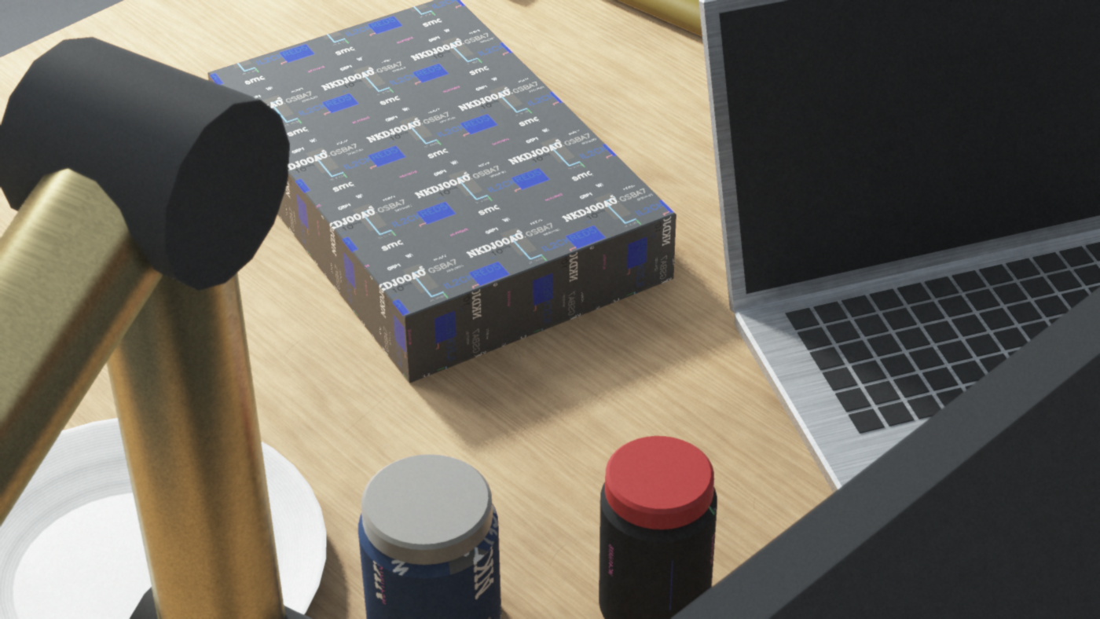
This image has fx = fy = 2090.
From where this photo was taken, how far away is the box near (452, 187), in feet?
4
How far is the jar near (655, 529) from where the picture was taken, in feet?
3
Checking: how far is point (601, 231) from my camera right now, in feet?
4
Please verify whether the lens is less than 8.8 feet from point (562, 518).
Yes.
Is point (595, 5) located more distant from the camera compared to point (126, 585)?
Yes.
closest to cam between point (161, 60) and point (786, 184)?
point (786, 184)
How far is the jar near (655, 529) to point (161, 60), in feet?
2
